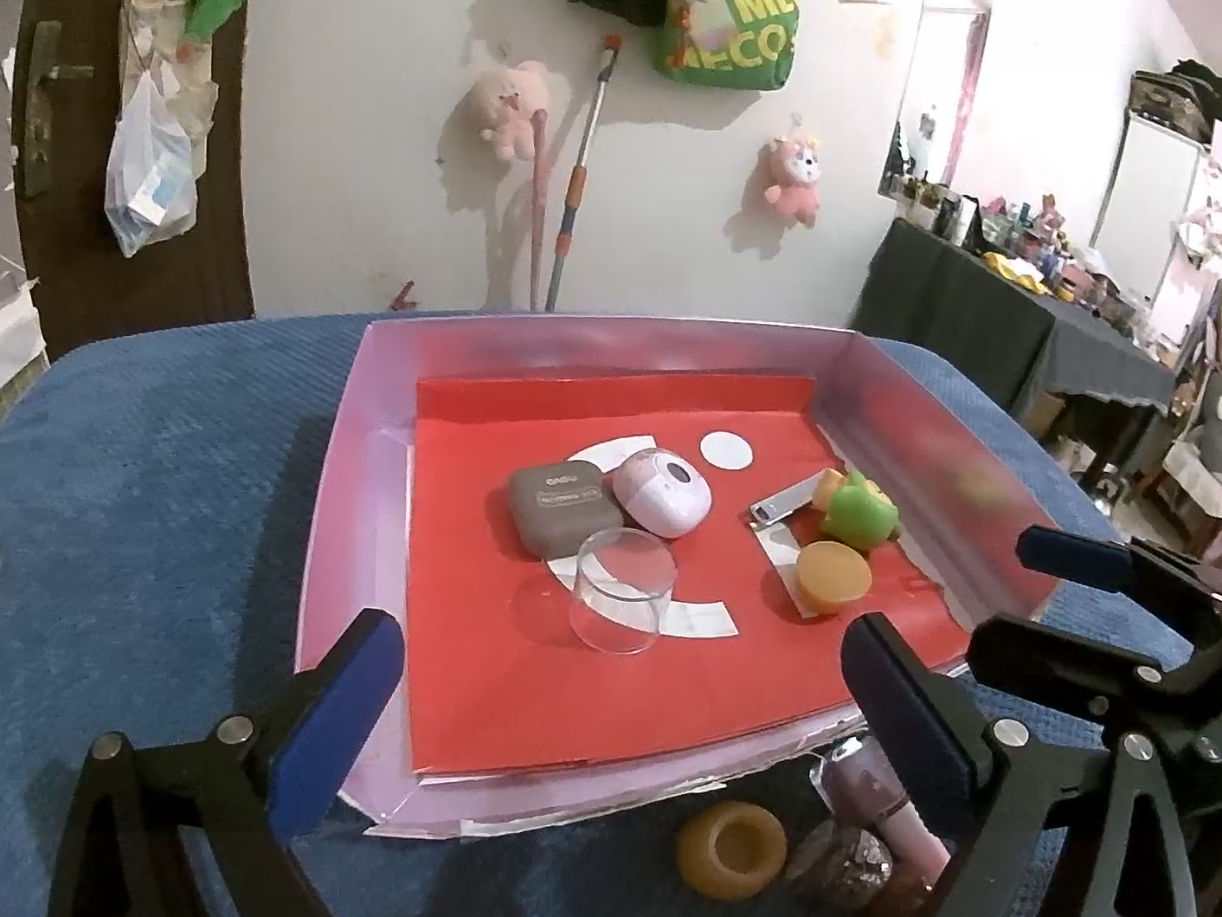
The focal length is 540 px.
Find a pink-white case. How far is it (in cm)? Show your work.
Pixel: (664, 490)
Endpoints: (630, 456), (694, 529)
Apparent span = √((694 − 630)² + (529 − 456)²) = 97 px
Physical span ≈ 4.5 cm
Depth = focal length × physical span ÷ apparent span = 540 × 4.5 ÷ 97 = 25.1 cm
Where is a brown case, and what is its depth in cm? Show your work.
Pixel: (558, 505)
Endpoints: (515, 528), (605, 483)
Apparent span = √((605 − 515)² + (528 − 483)²) = 101 px
Physical span ≈ 4.7 cm
Depth = focal length × physical span ÷ apparent span = 540 × 4.7 ÷ 101 = 25.1 cm
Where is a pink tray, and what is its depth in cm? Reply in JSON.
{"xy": [338, 516], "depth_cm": 16.8}
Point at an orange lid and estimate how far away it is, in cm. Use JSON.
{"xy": [832, 574], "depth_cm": 22.5}
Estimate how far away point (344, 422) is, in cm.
18.7
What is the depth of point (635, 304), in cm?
143.3
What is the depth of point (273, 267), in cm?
112.5
